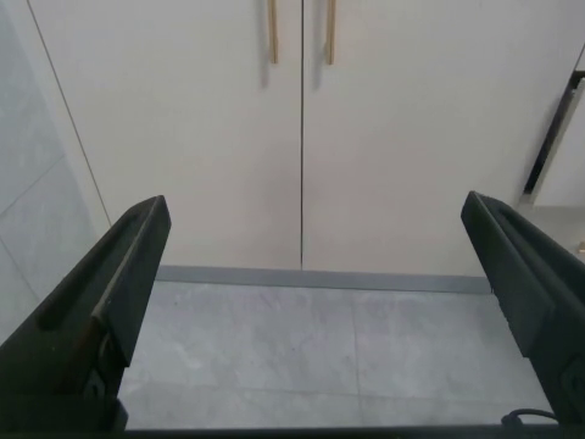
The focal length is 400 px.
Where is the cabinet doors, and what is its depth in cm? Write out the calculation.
Position in the image: (412, 110)
Endpoints: (305, 137), (542, 137)
Apparent span = 542 - 305 = 237 px
Physical span ≈ 40.3 cm
Depth = focal length × physical span / apparent span = 400 × 40.3 / 237 = 68.0 cm
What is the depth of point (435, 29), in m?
0.571
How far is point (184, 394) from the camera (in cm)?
80.9
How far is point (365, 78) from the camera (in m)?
0.622
